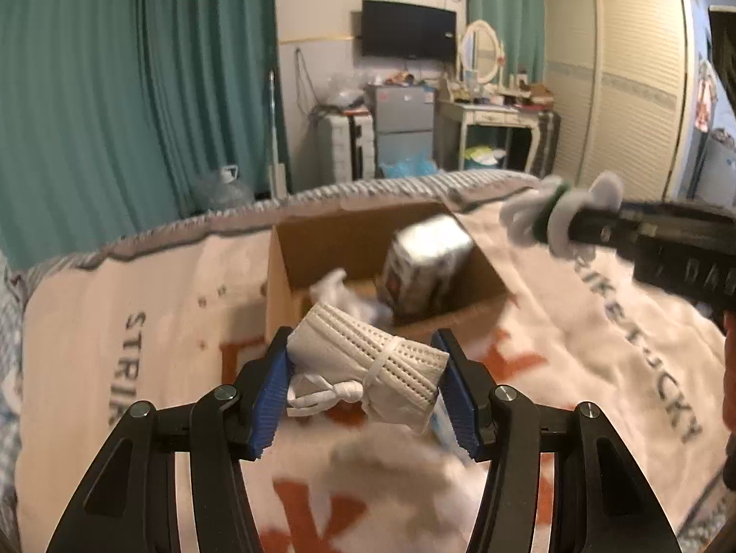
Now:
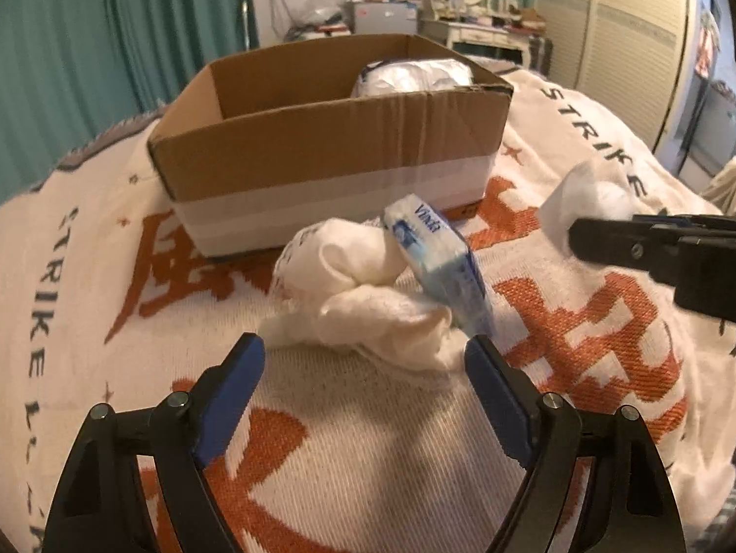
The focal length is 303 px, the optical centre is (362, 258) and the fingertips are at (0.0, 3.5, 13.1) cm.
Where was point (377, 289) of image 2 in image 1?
[414, 440]
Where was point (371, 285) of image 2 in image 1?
[411, 436]
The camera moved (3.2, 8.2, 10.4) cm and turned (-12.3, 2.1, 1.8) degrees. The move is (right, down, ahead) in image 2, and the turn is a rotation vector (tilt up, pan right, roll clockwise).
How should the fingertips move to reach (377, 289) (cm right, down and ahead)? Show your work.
In image 1: (414, 440)
Lens distortion: too large to triangulate
Estimated depth ≈ 11.3 cm
Right of the camera = (x - centre x) · depth / focal length = (377 - 362) · 11.3 / 303 = 0.6 cm
Down from the camera = (y - centre y) · depth / focal length = (289 - 258) · 11.3 / 303 = 1.2 cm
From the fingertips = (right, down, depth) - fingertips = (0.6, 1.2, 11.3) - (0.0, 3.5, 13.1) = (0.6, -2.3, -1.8) cm
Would closing now pinch that exact spot? no
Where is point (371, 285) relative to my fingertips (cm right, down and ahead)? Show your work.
In image 1: (411, 436)
Lens distortion: too large to triangulate
Estimated depth ≈ 11.6 cm
Right of the camera = (x - centre x) · depth / focal length = (371 - 362) · 11.6 / 303 = 0.3 cm
Down from the camera = (y - centre y) · depth / focal length = (285 - 258) · 11.6 / 303 = 1.0 cm
From the fingertips = (right, down, depth) - fingertips = (0.3, 1.0, 11.6) - (0.0, 3.5, 13.1) = (0.3, -2.5, -1.5) cm
Would closing now pinch that exact spot? no
